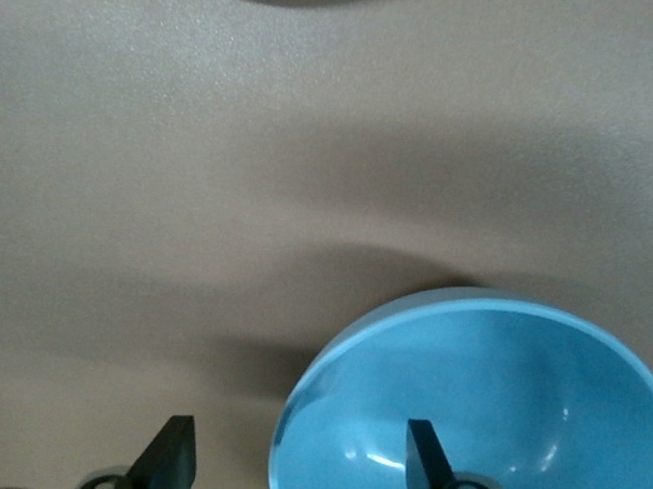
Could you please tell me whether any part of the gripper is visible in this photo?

Yes, two dark gripper fingers are visible at the bottom edge.

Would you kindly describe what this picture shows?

A shiny blue bowl sits on a plain greyish-beige surface with soft shadows, and two dark gripper fingers reach in from the bottom edge.

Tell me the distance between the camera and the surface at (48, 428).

227 mm

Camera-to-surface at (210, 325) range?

207 mm

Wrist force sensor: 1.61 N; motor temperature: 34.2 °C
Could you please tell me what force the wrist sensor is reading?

It reads 1.61 N.

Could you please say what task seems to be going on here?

The gripper may be reaching to pick up the bowl or to place something in it, though the exact task isn't clear.

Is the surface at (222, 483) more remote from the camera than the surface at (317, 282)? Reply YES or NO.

YES

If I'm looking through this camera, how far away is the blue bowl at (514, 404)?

201 mm

